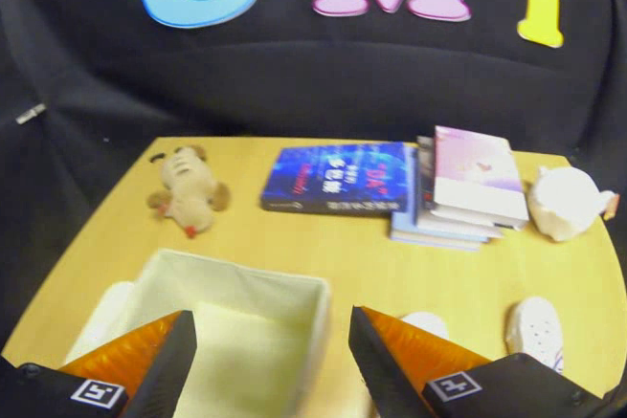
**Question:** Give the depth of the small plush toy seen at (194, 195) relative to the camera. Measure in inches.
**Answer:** Approx. 22.9 inches

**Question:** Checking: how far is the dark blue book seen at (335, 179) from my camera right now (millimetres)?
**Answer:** Approx. 558 millimetres

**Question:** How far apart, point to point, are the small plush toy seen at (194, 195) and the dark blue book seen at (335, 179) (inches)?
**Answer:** Approx. 10.4 inches

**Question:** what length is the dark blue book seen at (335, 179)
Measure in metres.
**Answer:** Approx. 0.260 metres

